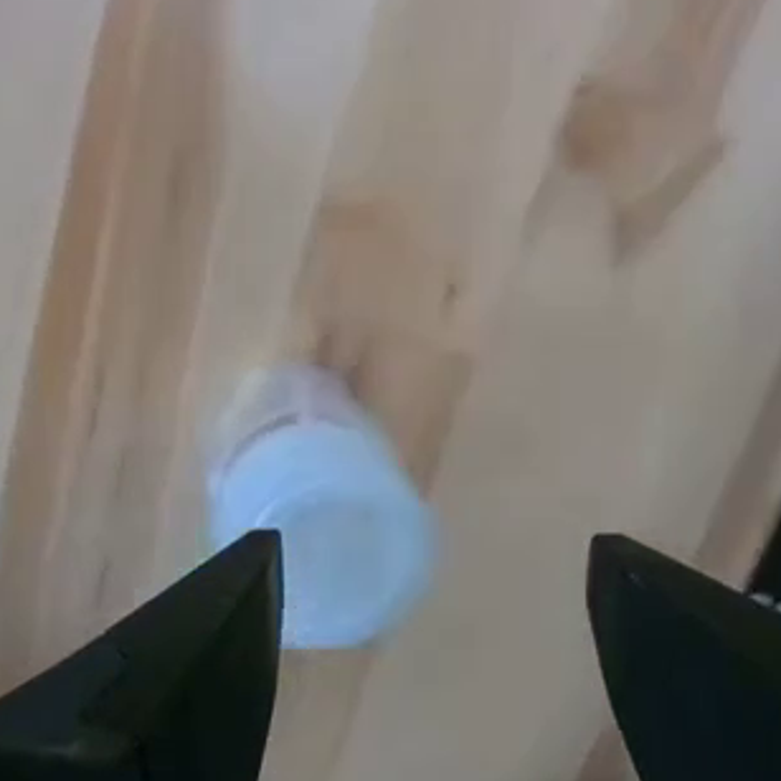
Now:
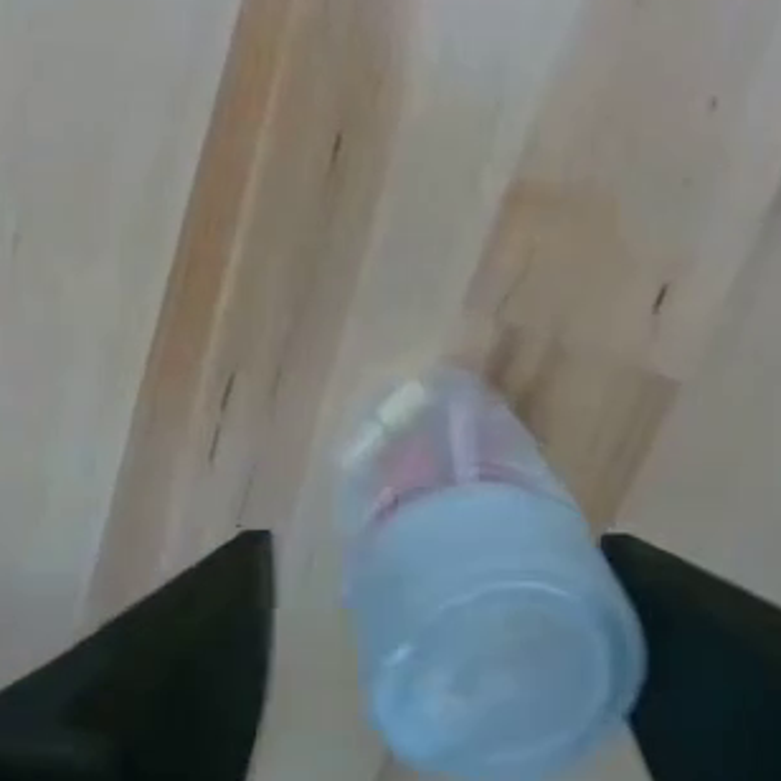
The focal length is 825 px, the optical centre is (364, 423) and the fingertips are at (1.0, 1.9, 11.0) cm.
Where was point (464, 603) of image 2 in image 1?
[295, 497]
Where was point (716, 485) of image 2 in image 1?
[514, 442]
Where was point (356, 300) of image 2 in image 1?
[203, 304]
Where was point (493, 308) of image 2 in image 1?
[314, 306]
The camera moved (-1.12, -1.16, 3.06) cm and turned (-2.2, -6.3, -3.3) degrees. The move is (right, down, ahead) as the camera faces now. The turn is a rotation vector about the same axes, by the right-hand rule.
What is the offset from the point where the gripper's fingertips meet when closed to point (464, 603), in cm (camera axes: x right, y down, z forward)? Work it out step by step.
In image 1: (295, 497)
Lens distortion: small
With the camera's turn undone = (295, 497) rotated by (2.2, 6.3, 3.3) degrees = (383, 463)
Shift in y = 463 − 603 = -140 px
Pixels from centre = 463 − 423 = 40 px
Depth = (focal length × move down − pixels from centre × move ahead) / shift = (825 × (-1.16) − 40 × 3.06) / (-140) = (-957 − 122.4) / (-140) = -1079.4 / (-140) = 7.7 cm
Right of the camera = (x − centre x) × depth / focal length = (464 − 364) × 7.7 / 825 = 0.9 cm
Down from the camera = (y − centre y) × depth / focal length = (603 − 423) × 7.7 / 825 = 1.7 cm
From the fingertips = (right, down, depth) − fingertips = (0.9, 1.7, 7.7) − (1.0, 1.9, 11.0) = (-0.1, -0.2, -3.3) cm
Between the fingers? maybe
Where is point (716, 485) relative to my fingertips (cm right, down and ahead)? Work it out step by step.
In image 1: (514, 442)
Lens distortion: small
With the camera's turn undone = (514, 442) rotated by (2.2, 6.3, 3.3) degrees = (609, 422)
Shift in x = 609 − 716 = -107 px
Pixels from centre = 609 − 364 = 245 px
Depth = (focal length × move right − pixels from centre × move ahead) / shift = (825 × (-1.12) − 245 × 3.06) / (-107) = (-924 − 749.7) / (-107) = -1673.7 / (-107) = 15.6 cm
Right of the camera = (x − centre x) × depth / focal length = (716 − 364) × 15.6 / 825 = 6.7 cm
Down from the camera = (y − centre y) × depth / focal length = (485 − 423) × 15.6 / 825 = 1.2 cm
From the fingertips = (right, down, depth) − fingertips = (6.7, 1.2, 15.6) − (1.0, 1.9, 11.0) = (5.7, -0.7, 4.6) cm
Between the fingers? no
